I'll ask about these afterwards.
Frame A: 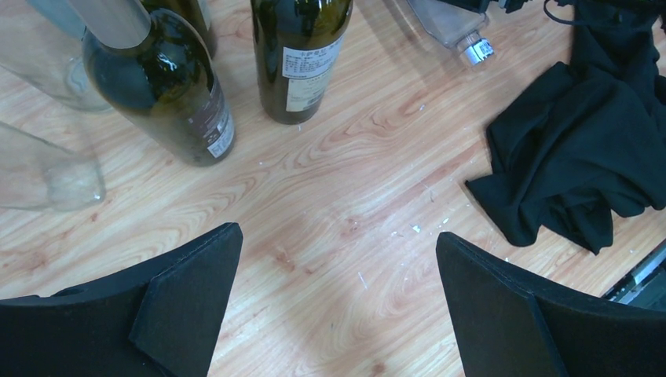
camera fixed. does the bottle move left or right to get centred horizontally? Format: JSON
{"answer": "right"}
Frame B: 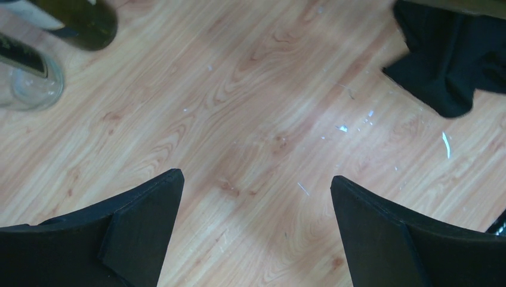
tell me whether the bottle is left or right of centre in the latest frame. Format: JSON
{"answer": "left"}
